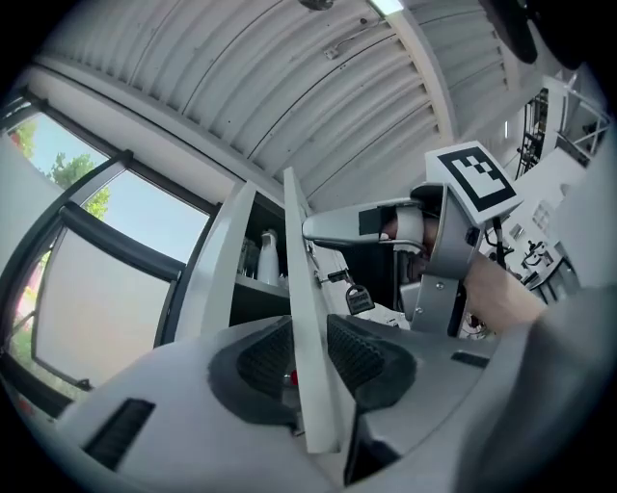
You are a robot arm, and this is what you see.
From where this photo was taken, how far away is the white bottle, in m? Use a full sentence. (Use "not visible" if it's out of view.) Along the camera's viewing axis, the white bottle is 0.365 metres out.
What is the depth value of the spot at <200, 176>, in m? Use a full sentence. Looking through the camera, the spot at <200, 176> is about 0.906 metres away.
